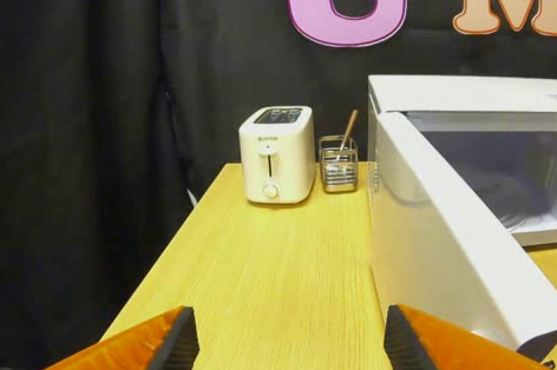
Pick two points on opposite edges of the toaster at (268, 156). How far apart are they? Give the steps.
Physical size ≈ 12.8 cm
Edges: (240, 158), (312, 154)
Apparent size = sqrt((312 - 240)^2 + (158 - 154)^2) = 72 px
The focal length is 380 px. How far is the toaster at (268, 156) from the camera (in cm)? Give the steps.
Depth = focal length * physical size / apparent size = 380 * 12.8 / 72 = 67.6 cm
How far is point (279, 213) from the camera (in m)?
0.654
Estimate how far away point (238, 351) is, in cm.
35.0
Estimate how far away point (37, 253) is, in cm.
49.6
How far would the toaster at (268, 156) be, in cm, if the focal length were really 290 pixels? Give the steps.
Depth = focal length * physical size / apparent size = 290 * 12.8 / 72 = 51.6 cm
